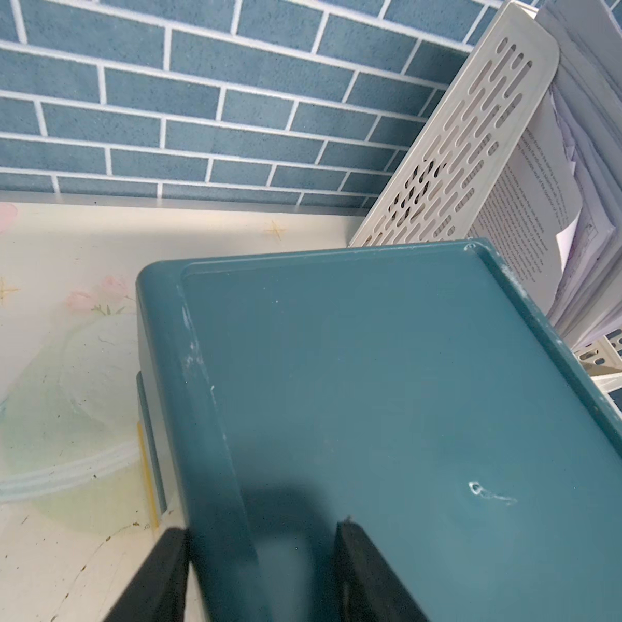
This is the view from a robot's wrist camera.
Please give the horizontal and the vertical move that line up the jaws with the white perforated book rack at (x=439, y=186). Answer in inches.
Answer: Right: 7.3 inches / up: 1.9 inches
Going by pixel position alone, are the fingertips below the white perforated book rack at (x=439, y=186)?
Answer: Yes
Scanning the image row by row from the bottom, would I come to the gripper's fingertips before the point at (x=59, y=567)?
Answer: No
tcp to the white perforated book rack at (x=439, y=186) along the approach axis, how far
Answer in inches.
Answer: 12.7 inches
